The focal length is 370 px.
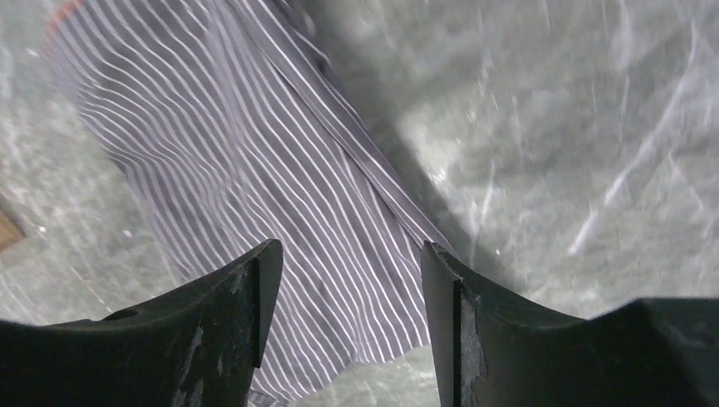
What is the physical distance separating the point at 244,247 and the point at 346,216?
8.2 centimetres

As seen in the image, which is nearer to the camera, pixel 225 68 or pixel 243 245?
pixel 225 68

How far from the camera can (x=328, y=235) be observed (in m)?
0.21

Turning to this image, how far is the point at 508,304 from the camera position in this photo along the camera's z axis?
79 mm

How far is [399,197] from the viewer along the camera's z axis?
7.17 inches

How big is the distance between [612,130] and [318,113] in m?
0.12

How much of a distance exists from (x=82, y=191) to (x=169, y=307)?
26.0cm

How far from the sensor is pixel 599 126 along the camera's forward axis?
140mm

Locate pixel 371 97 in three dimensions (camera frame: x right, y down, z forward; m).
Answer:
(0.002, -0.047, 0.164)

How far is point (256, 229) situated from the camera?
8.90 inches

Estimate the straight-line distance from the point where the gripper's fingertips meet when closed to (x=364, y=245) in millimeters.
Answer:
59

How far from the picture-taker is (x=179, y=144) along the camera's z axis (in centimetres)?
21.1

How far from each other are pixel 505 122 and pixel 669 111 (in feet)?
0.18

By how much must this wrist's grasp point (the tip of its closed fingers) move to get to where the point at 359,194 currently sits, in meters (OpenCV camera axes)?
(0.002, -0.022, 0.042)

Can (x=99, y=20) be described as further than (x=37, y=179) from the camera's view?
No

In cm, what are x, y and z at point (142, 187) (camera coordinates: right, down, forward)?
(-14.9, -0.9, 24.3)

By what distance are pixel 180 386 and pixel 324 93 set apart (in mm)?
129

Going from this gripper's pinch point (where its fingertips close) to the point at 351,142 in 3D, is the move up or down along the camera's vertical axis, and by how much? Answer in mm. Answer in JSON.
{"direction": "up", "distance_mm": 47}

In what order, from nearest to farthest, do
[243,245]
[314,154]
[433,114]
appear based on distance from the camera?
[433,114], [314,154], [243,245]

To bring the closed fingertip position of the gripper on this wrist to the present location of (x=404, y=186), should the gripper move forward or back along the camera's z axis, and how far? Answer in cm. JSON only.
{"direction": "forward", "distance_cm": 3.1}

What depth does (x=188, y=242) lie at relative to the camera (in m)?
0.26

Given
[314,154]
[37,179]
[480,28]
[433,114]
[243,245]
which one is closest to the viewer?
[480,28]

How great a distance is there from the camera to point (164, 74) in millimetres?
189

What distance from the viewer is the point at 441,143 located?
0.16m

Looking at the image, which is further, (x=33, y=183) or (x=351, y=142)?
(x=33, y=183)

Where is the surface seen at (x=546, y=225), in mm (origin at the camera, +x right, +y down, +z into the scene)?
(82, 11, 166)

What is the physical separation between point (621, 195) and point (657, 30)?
62 millimetres
